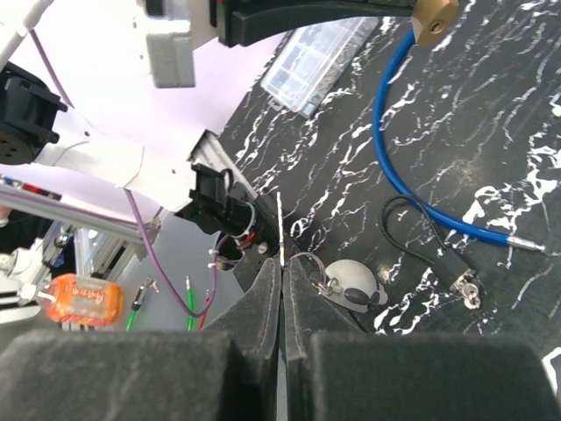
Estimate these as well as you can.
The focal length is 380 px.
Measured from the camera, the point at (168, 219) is 0.896 m away.
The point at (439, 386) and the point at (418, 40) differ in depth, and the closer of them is the point at (439, 386).
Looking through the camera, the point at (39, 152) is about 0.425 m away.
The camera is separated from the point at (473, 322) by 0.371 m.
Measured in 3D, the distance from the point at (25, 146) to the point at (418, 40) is 0.396 m.
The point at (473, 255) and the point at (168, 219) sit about 0.686 m from each other.
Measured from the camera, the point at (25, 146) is 0.405 m away.
